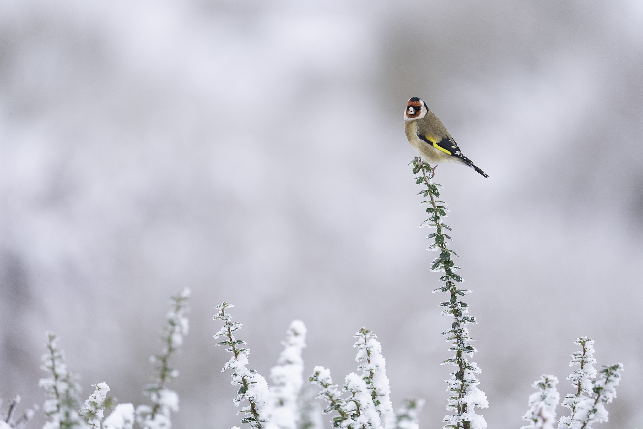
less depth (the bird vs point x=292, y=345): Point x=292, y=345
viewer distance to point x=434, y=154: 69.5 centimetres
